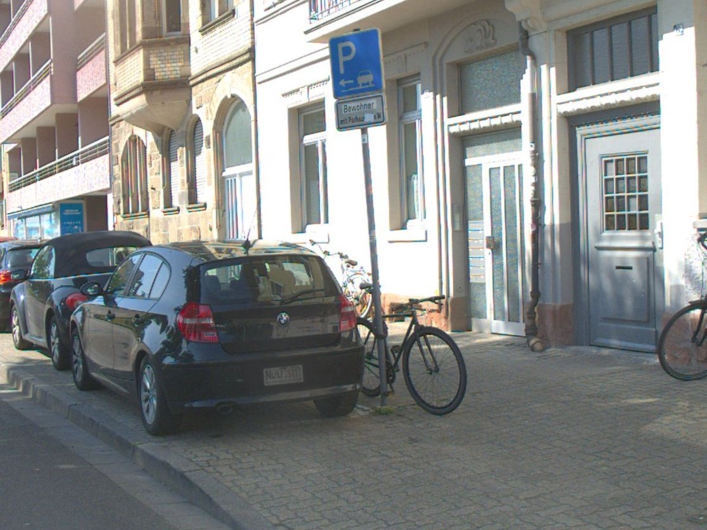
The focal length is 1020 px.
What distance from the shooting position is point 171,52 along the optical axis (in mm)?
21621

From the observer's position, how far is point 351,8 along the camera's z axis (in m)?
15.2

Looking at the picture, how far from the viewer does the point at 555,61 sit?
1142 cm

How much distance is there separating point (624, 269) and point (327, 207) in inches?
268

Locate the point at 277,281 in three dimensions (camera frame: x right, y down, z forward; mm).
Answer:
(-609, 125, 8141)

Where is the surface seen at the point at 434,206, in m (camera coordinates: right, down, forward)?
(1.07, -0.74, 13.60)

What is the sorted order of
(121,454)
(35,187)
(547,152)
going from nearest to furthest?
(121,454)
(547,152)
(35,187)

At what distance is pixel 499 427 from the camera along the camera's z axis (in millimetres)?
7631

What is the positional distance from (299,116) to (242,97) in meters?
2.14

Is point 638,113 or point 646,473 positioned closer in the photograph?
point 646,473

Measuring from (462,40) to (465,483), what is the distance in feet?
25.9

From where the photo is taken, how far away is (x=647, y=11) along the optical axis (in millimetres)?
10447

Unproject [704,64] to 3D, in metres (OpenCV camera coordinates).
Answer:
(3.24, -1.78, 9.64)

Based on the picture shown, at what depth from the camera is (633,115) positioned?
35.0 ft

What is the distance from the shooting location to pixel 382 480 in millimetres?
6505

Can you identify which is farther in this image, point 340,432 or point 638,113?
point 638,113

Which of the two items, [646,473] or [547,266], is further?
[547,266]

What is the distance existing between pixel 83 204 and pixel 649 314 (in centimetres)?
2921

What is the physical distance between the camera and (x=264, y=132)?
18.2 m

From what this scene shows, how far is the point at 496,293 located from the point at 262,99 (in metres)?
7.03

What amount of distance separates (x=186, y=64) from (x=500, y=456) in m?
16.4

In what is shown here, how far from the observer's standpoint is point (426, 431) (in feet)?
25.4

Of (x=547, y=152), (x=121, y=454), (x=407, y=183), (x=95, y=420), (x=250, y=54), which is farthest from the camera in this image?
(x=250, y=54)
